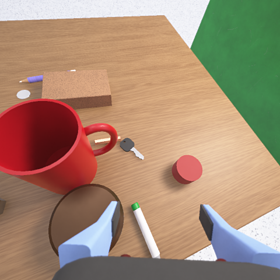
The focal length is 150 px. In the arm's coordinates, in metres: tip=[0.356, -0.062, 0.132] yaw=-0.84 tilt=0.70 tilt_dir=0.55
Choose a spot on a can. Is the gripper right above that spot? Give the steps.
Can: at (81, 213)
Where the gripper would land if it went straight down: (141, 213)
Offset right in the image ~ -0.074 m
Offset up in the image ~ -0.003 m
Image right, in the arm's axes = (cos(yaw), sin(yaw)) = (cos(-0.84), sin(-0.84)) = (0.667, -0.745)
Image up, in the arm's axes = (-sin(yaw), cos(yaw)) = (0.745, 0.667)
Move = offset right * image right + offset up * image up = -0.074 * (0.667, -0.745) + (-0.003) * (0.745, 0.667) = (-0.052, 0.053) m
New position = tip + move = (0.356, -0.062) + (-0.052, 0.053) = (0.304, -0.009) m
Distance to move = sqrt((-0.052)**2 + 0.053**2) = 0.074 m
Lined up (within 0.02 m)? 0.074 >= 0.02, so no
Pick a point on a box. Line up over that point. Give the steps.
Box: at (77, 88)
Where the gripper would land if it went straight down: (141, 213)
Offset right in the image ~ -0.125 m
Offset up in the image ~ 0.196 m
Image right, in the arm's axes = (cos(yaw), sin(yaw)) = (cos(-0.84), sin(-0.84)) = (0.667, -0.745)
Image up, in the arm's axes = (-sin(yaw), cos(yaw)) = (0.745, 0.667)
Move = offset right * image right + offset up * image up = -0.125 * (0.667, -0.745) + 0.196 * (0.745, 0.667) = (0.063, 0.224) m
New position = tip + move = (0.356, -0.062) + (0.063, 0.224) = (0.419, 0.162) m
Distance to move = sqrt(0.063**2 + 0.224**2) = 0.233 m
Lined up to begin with (within 0.02 m)? 0.233 >= 0.02, so no
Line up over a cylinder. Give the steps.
Cylinder: at (187, 169)
Where the gripper would land if it went straight down: (141, 213)
Offset right in the image ~ 0.066 m
Offset up in the image ~ 0.063 m
Image right, in the arm's axes = (cos(yaw), sin(yaw)) = (cos(-0.84), sin(-0.84)) = (0.667, -0.745)
Image up, in the arm's axes = (-sin(yaw), cos(yaw)) = (0.745, 0.667)
Move = offset right * image right + offset up * image up = 0.066 * (0.667, -0.745) + 0.063 * (0.745, 0.667) = (0.091, -0.007) m
New position = tip + move = (0.356, -0.062) + (0.091, -0.007) = (0.447, -0.069) m
Distance to move = sqrt(0.091**2 + (-0.007)**2) = 0.091 m
Lined up to begin with (within 0.02 m)? 0.091 >= 0.02, so no
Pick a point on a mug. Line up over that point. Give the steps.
Mug: at (44, 144)
Where the gripper would land if it went straight down: (141, 213)
Offset right in the image ~ -0.142 m
Offset up in the image ~ 0.080 m
Image right, in the arm's axes = (cos(yaw), sin(yaw)) = (cos(-0.84), sin(-0.84)) = (0.667, -0.745)
Image up, in the arm's axes = (-sin(yaw), cos(yaw)) = (0.745, 0.667)
Move = offset right * image right + offset up * image up = -0.142 * (0.667, -0.745) + 0.080 * (0.745, 0.667) = (-0.035, 0.159) m
New position = tip + move = (0.356, -0.062) + (-0.035, 0.159) = (0.321, 0.097) m
Distance to move = sqrt((-0.035)**2 + 0.159**2) = 0.163 m
Lined up to begin with (within 0.02 m)? 0.163 >= 0.02, so no
